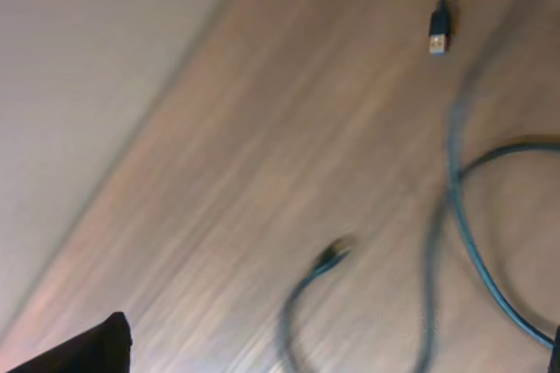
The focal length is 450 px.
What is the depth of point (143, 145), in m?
0.429
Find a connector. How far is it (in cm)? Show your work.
Pixel: (441, 17)
Edge pixels: (440, 4), (440, 54)
Size in pixels = 54 - 4 = 50 px
Actual size ≈ 4.0 cm
Distance from the camera = focal length × actual size / size in pixels = 450 × 4.0 / 50 = 36.0 cm
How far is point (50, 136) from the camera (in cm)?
37.6
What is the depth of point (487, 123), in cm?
31.9
